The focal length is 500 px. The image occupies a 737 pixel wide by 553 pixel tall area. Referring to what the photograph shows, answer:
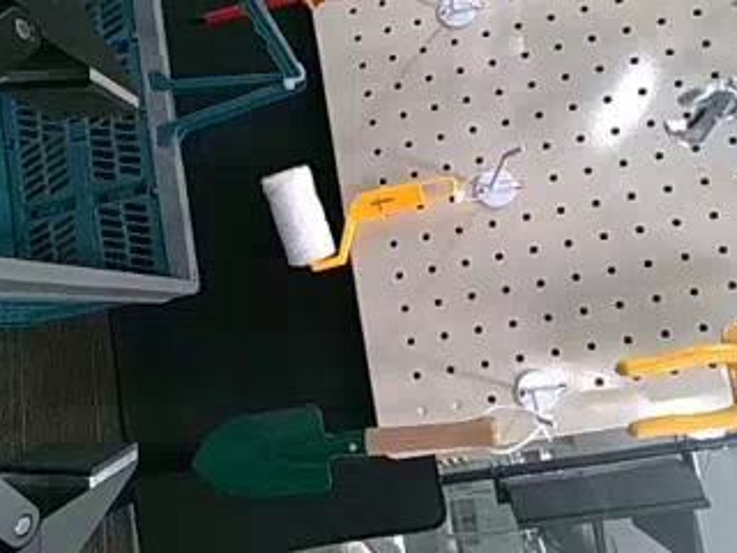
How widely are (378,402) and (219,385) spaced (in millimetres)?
151

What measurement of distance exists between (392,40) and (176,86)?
20.2cm

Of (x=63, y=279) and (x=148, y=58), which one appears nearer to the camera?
(x=63, y=279)

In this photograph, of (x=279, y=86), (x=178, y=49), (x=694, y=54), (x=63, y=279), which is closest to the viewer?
(x=63, y=279)

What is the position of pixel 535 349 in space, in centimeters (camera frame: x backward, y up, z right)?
(-40.7, -6.0, 13.7)

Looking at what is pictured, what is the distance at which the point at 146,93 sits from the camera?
0.393m

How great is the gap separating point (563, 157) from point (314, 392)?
298mm

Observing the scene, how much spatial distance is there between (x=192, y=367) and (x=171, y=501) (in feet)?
0.401

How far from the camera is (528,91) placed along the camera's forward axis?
0.435m

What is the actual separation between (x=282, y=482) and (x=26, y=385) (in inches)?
9.58

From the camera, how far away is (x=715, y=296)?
38.8 centimetres

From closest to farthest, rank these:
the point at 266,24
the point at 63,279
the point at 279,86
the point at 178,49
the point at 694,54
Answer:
the point at 63,279 → the point at 266,24 → the point at 279,86 → the point at 694,54 → the point at 178,49

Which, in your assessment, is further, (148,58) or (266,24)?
(148,58)

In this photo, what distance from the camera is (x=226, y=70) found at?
508mm

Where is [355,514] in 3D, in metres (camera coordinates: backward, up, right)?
(-0.426, -0.206, -0.011)

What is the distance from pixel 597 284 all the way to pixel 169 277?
340 mm

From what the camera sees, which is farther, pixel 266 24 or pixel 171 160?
pixel 171 160

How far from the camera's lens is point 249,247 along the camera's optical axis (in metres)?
0.477

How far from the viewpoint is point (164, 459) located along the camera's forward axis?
1.509 ft

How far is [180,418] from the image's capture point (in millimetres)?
463

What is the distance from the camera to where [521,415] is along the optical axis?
1.075ft

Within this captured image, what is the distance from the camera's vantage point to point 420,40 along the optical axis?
0.460 meters

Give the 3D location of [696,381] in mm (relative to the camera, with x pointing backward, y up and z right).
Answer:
(-383, -82, 256)
